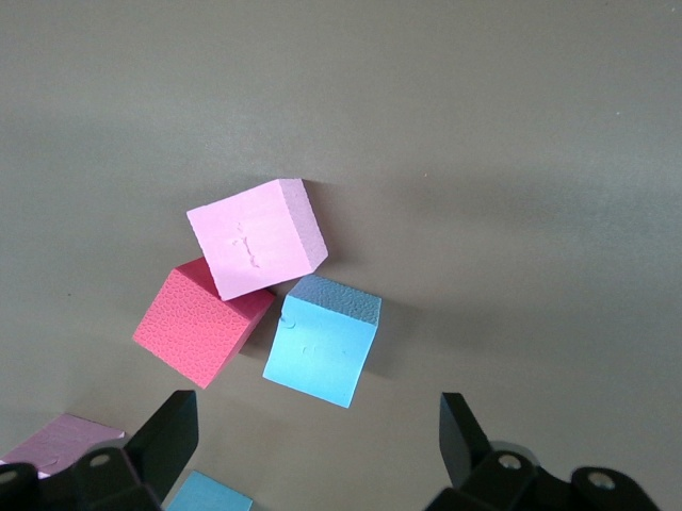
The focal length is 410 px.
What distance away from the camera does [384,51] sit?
276 millimetres

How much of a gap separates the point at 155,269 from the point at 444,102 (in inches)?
9.87

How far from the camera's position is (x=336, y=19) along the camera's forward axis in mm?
276

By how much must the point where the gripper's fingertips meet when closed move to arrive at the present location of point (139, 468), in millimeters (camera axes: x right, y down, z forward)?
(-46, -5, -52)

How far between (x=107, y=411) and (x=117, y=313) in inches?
3.66

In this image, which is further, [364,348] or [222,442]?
[222,442]

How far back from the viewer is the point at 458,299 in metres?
0.303

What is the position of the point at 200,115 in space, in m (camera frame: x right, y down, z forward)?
(-0.104, -0.105, 0.299)

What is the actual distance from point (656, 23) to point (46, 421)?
557 millimetres

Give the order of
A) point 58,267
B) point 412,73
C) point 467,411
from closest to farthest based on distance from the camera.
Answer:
point 467,411
point 412,73
point 58,267

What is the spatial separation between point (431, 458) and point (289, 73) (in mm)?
312

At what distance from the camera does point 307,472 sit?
34.6 centimetres

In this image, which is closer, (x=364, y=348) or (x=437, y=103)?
(x=364, y=348)

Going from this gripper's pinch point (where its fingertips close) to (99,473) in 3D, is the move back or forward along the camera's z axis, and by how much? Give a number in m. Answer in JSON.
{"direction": "back", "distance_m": 0.065}

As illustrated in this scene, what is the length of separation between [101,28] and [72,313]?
0.223m

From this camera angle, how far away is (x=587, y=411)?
0.308 m

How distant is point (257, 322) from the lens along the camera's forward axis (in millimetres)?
305

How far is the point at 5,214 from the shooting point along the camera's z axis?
0.332m

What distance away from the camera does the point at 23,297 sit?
34.5cm

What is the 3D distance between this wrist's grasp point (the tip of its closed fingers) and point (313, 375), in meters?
0.100

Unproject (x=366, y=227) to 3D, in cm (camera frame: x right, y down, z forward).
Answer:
(1.6, -2.4, 30.0)

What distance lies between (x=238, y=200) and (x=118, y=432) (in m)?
0.254

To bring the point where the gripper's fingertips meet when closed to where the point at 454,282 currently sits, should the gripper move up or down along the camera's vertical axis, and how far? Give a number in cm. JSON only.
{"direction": "up", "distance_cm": 4.6}

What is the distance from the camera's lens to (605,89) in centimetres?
26.5

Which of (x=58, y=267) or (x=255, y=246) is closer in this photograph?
(x=255, y=246)

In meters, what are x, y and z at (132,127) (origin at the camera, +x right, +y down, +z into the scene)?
(-0.158, -0.099, 0.306)

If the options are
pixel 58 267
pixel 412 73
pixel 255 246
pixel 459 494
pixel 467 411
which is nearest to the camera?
pixel 459 494
